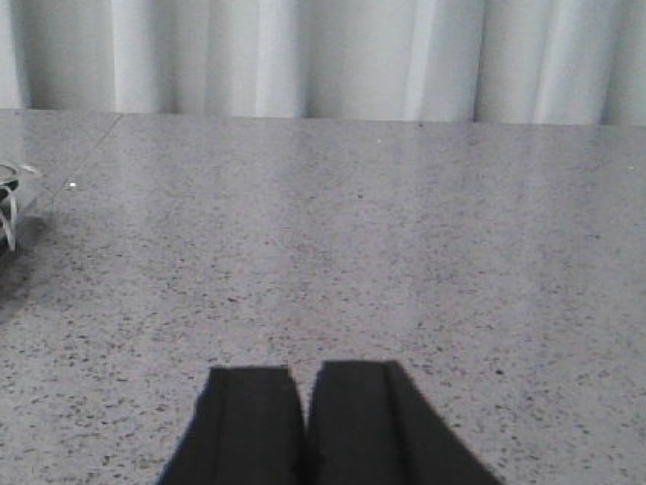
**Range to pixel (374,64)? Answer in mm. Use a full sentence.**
The range from the camera to pixel (374,64) is 703 mm.

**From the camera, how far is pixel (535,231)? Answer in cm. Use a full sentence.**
Pixel (535,231) appears at a camera distance of 46.1 cm.

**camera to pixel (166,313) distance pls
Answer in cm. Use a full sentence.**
The camera sees pixel (166,313) at a depth of 34.4 cm.

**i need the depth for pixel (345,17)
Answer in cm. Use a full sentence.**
The camera is separated from pixel (345,17) by 68.8 cm.

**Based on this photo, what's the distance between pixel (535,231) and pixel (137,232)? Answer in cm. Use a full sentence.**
Between pixel (535,231) and pixel (137,232), the distance is 23.7 cm.

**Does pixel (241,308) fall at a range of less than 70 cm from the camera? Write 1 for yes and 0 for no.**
1

